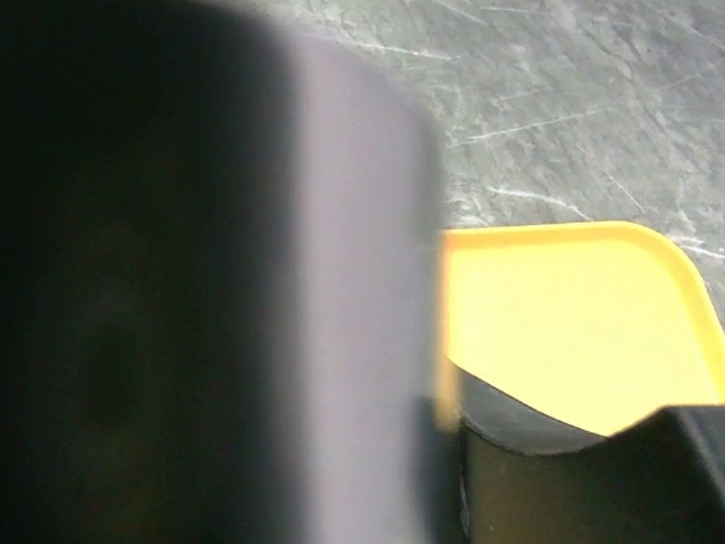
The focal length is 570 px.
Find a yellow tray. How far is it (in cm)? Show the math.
Location: (585, 328)
Edge pixels: (445, 336), (718, 323)
Span in pixels = √((718 - 445)² + (336 - 323)²) = 273 px
Real span ≈ 12.8 cm
Distance = focal length × real span / span in pixels = 570 × 12.8 / 273 = 26.7 cm
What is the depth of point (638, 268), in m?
0.278
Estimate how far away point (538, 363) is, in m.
0.255
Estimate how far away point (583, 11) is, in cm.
36.1
